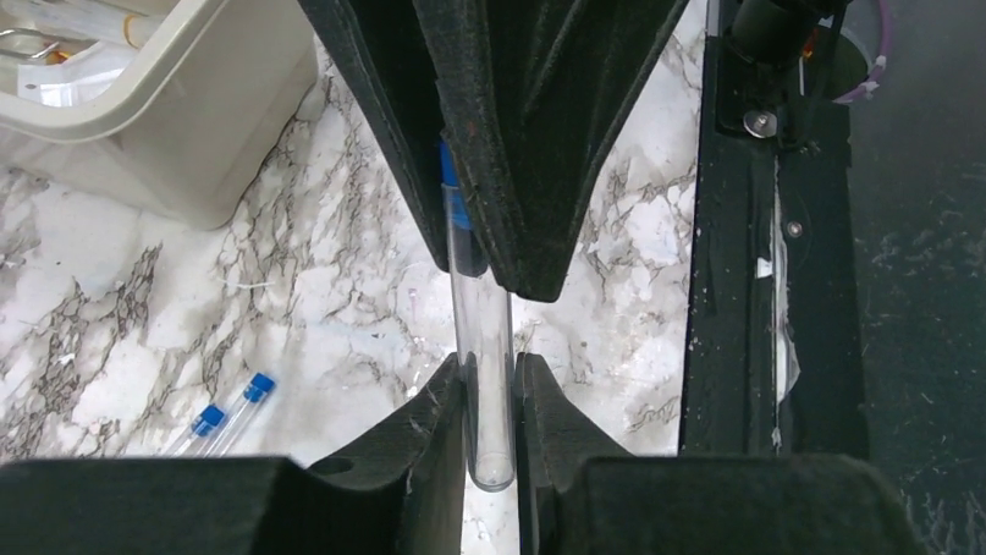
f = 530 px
Prompt: Is the black rail @ column 732, row 306 positioned less than 13 cm from the arm's fingertips? True or false?
Response: false

